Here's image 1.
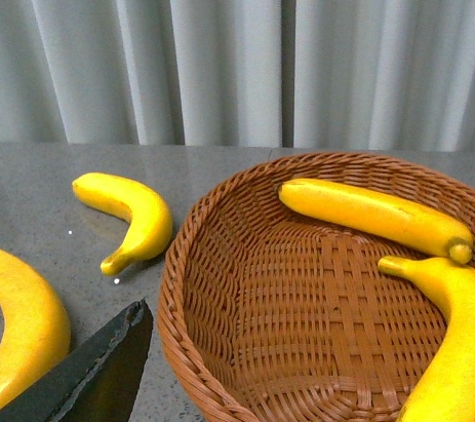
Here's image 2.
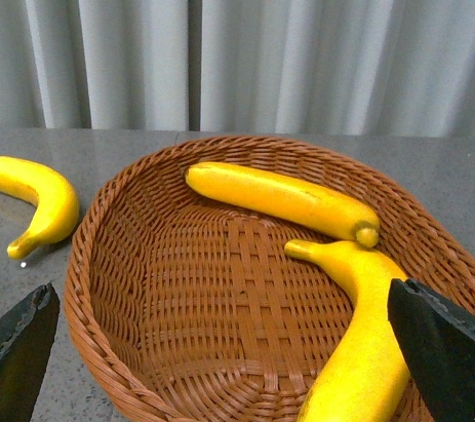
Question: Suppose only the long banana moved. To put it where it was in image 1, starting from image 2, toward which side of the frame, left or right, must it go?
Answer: right

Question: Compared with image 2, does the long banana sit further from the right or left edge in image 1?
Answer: left

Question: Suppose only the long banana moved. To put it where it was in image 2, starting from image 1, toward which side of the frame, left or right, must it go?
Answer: left

